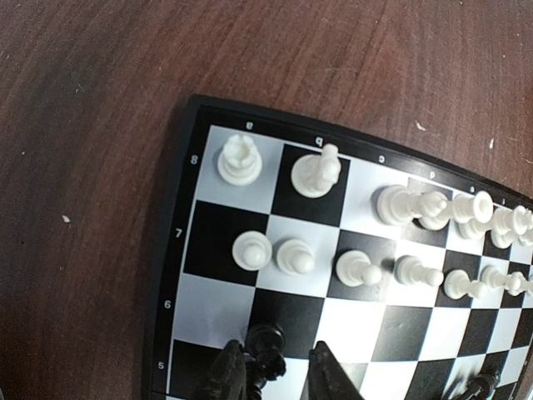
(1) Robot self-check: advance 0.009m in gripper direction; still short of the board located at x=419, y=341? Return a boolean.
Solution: True
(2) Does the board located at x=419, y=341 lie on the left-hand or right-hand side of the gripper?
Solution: Right.
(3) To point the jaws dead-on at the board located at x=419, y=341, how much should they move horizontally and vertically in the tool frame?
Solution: 0.076m right, then 0.029m down.
